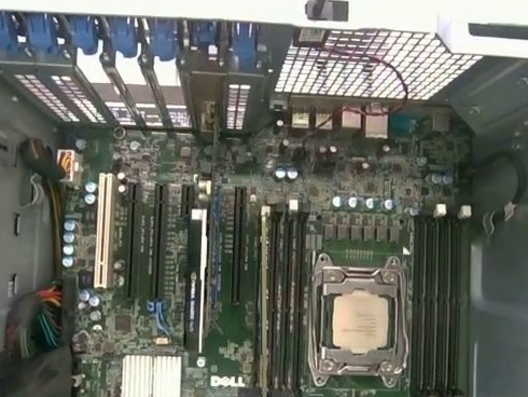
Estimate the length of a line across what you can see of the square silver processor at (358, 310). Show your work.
Physical size ≈ 8.3 cm
Opposite edges: (357, 374), (359, 267)
Size in pixels = sqrt((359 - 357)^2 + (374 - 267)^2) = 107 px
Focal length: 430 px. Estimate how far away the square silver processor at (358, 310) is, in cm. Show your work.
Distance from the camera = focal length * physical size / size in pixels = 430 * 8.3 / 107 = 33.4 cm
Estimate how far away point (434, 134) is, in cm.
33.5
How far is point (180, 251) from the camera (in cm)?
33.1
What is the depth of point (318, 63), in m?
0.254
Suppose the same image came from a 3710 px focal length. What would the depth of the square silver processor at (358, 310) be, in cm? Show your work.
Distance from the camera = focal length * physical size / size in pixels = 3710 * 8.3 / 107 = 287.8 cm
